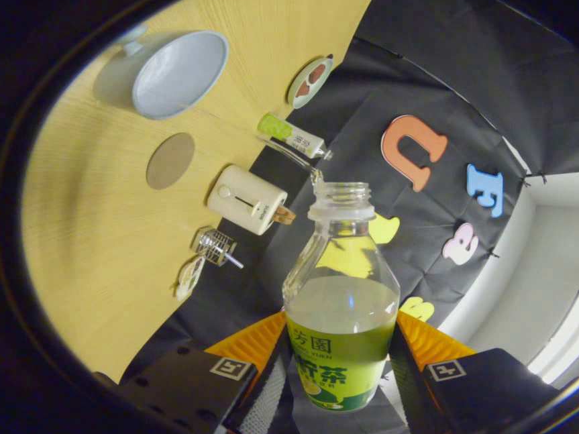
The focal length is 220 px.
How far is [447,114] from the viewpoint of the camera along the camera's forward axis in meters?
0.679

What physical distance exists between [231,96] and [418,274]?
1.114 meters

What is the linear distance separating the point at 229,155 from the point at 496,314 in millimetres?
1909

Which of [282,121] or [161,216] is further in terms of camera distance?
[282,121]

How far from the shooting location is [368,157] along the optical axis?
0.757 m

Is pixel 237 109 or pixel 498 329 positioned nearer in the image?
pixel 237 109

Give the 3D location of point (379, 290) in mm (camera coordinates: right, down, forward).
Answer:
(40, 39, 88)

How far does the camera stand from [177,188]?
1.413 ft

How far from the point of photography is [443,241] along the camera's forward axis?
0.862 metres

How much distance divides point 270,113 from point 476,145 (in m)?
0.986

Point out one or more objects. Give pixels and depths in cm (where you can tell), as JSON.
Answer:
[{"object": "pale blue cup", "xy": [179, 74]}, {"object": "oval dish", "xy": [310, 82], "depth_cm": 57.6}, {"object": "bottle", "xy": [340, 294], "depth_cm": 8.8}, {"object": "wooden table", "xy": [90, 260]}, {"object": "round brown coaster", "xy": [170, 160], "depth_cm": 34.3}, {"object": "green-and-white tube", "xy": [291, 135], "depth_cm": 50.6}]

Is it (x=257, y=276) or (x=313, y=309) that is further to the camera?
(x=257, y=276)

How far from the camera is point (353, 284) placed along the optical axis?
8.9 cm

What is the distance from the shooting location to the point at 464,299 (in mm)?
968

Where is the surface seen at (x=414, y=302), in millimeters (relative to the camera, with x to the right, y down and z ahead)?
(652, 546, 944)

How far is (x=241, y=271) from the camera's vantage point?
2.791 ft

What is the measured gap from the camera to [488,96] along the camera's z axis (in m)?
0.503

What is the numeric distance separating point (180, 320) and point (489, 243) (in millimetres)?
1826
